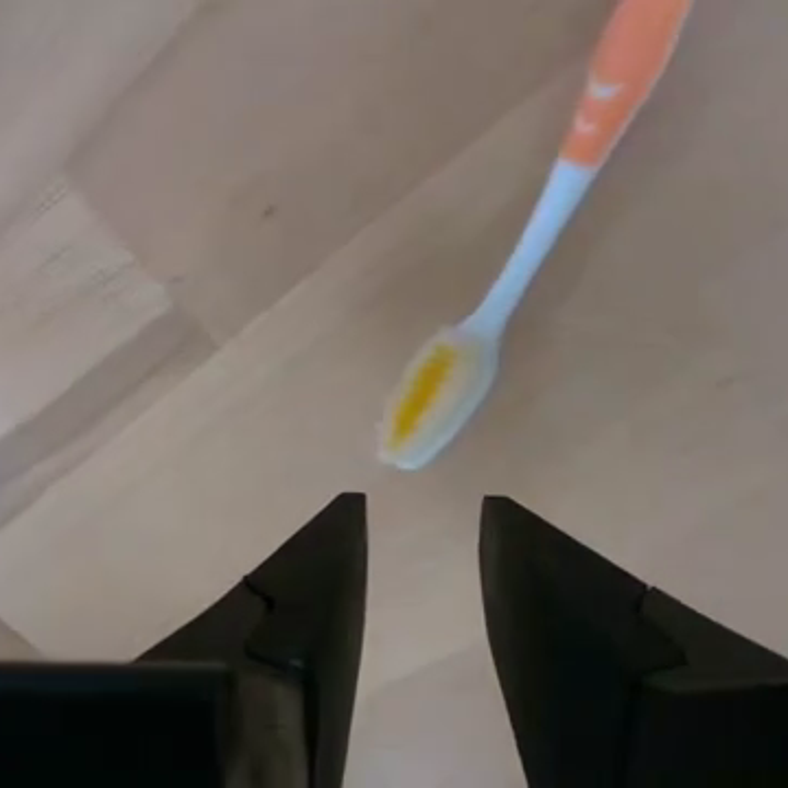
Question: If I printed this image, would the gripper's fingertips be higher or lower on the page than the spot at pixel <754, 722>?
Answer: The gripper's fingertips are higher in the image.

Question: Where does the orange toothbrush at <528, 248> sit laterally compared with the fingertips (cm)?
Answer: 2 cm to the right or so.

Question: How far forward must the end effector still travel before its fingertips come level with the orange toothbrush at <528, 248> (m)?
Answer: 0.03 m in the pointing direction.

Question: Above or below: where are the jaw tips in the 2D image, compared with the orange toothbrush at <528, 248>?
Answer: The jaw tips appear below the orange toothbrush at <528, 248> in the 2D image.

